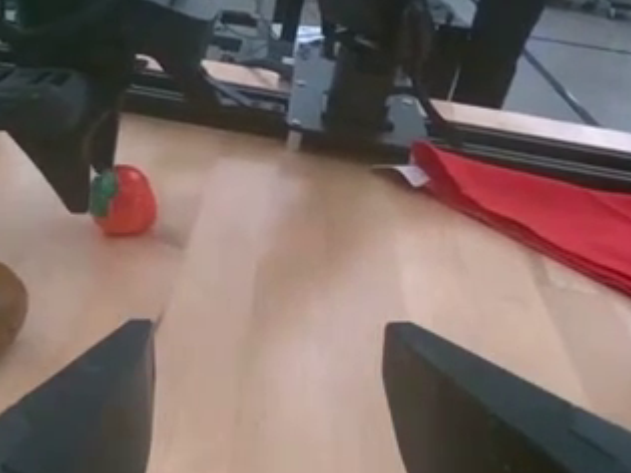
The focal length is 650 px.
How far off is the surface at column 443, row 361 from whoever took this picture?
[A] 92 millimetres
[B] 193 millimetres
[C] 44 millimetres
[A] 92 millimetres
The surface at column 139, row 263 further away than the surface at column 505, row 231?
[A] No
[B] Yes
[A] No
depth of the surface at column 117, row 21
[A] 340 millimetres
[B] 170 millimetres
[A] 340 millimetres
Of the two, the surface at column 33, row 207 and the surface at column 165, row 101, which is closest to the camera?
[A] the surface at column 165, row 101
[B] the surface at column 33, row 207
[B] the surface at column 33, row 207
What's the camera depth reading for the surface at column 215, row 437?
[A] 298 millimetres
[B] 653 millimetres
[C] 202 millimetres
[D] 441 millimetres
[A] 298 millimetres
